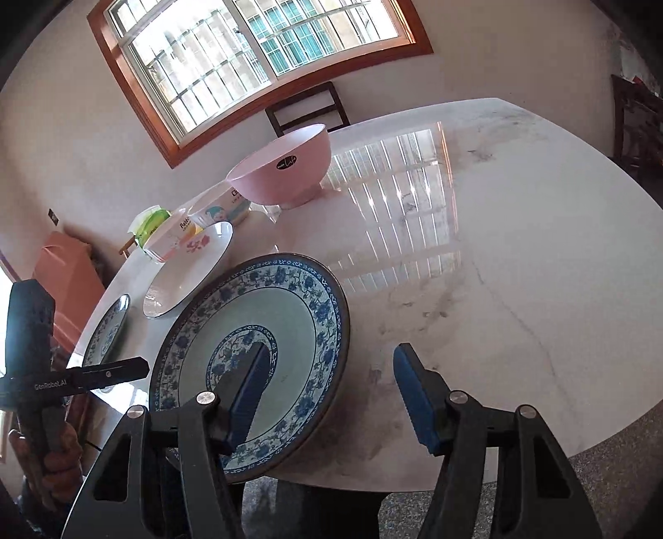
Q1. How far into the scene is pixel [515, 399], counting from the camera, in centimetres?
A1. Looks like 9.6 cm.

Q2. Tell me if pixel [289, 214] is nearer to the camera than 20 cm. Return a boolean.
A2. False

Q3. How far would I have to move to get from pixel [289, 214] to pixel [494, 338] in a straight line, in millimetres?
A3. I get 284 mm.

